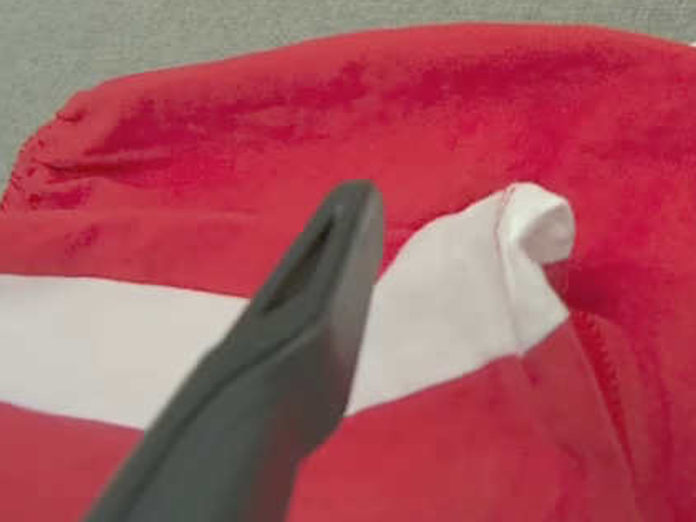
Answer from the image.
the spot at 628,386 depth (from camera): 0.154 m
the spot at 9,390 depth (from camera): 0.243 m
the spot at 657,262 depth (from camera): 0.172 m
